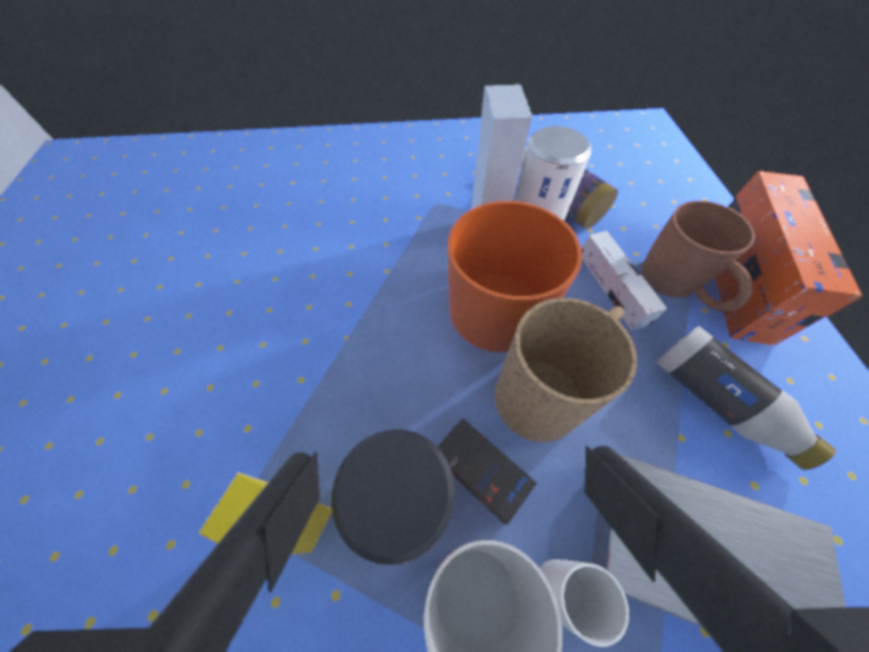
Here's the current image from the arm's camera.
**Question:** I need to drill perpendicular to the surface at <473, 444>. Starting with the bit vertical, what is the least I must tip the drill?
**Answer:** About 0°

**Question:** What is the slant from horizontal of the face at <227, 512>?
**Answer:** About 0°

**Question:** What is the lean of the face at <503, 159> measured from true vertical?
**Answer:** About 0°

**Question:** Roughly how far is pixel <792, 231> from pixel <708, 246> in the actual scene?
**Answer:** About 73 millimetres

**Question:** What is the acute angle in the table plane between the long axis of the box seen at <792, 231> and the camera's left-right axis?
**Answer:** About 78°

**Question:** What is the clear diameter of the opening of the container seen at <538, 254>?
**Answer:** About 112 millimetres

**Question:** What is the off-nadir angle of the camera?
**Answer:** About 31°

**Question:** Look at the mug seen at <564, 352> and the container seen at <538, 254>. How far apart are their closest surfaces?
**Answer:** About 8 millimetres

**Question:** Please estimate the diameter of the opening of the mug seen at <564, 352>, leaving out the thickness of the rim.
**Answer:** About 80 millimetres

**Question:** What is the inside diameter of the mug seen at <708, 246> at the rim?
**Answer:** About 72 millimetres

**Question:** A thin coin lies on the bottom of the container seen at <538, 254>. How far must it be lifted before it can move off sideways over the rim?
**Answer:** About 102 millimetres

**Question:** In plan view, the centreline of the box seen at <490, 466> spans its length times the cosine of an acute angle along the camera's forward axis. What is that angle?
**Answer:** About 47°

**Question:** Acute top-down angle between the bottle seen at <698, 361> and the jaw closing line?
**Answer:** About 55°

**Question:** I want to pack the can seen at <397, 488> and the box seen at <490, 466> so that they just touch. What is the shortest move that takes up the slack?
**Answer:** About 8 millimetres

